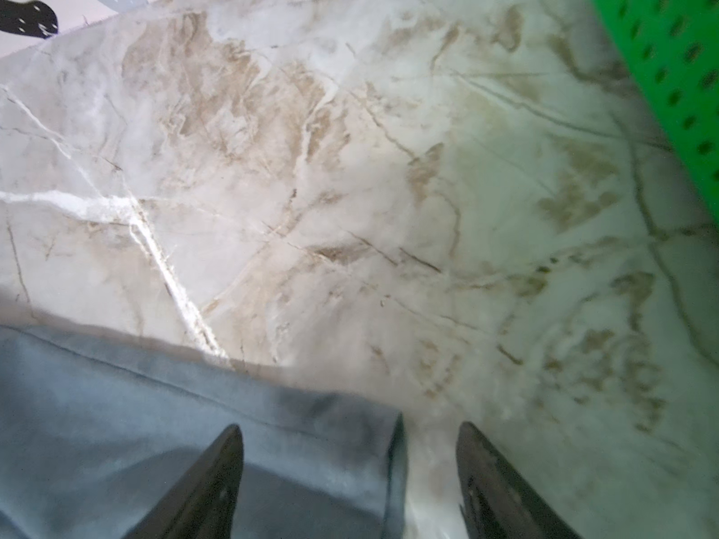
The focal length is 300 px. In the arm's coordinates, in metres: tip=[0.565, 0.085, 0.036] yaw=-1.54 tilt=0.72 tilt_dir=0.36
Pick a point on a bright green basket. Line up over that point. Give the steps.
Bright green basket: at (705, 51)
Spot straight below the gripper: (356, 427)
Gap right in the image ≈ 0.094 m
Gap up in the image ≈ 0.090 m
Image right, in the arm's axes = (cos(yaw), sin(yaw)) = (cos(-1.54), sin(-1.54)) = (0.031, -1.000)
Image up, in the arm's axes = (-sin(yaw), cos(yaw)) = (1.000, 0.031)
Move = gap right × image right + gap up × image up = 0.094 × (0.031, -1.000) + 0.090 × (1.000, 0.031) = (0.093, -0.091) m
New position = tip + move = (0.565, 0.085) + (0.093, -0.091) = (0.658, -0.006) m
Distance to move = √(0.093² + (-0.091)²) = 0.130 m
Already lined up (within 0.02 m)? 0.130 ≥ 0.02, so no
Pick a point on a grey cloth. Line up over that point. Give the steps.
Grey cloth: at (70, 423)
Spot straight below the gripper: (356, 427)
Gap right in the image ≈ -0.132 m
Gap up in the image ≈ -0.007 m
Image right, in the arm's axes = (cos(yaw), sin(yaw)) = (cos(-1.54), sin(-1.54)) = (0.031, -1.000)
Image up, in the arm's axes = (-sin(yaw), cos(yaw)) = (1.000, 0.031)
Move = gap right × image right + gap up × image up = -0.132 × (0.031, -1.000) + (-0.007) × (1.000, 0.031) = (-0.011, 0.132) m
New position = tip + move = (0.565, 0.085) + (-0.011, 0.132) = (0.554, 0.217) m
Distance to move = √((-0.011)² + 0.132²) = 0.132 m
Already lined up (within 0.02 m)? 0.132 ≥ 0.02, so no
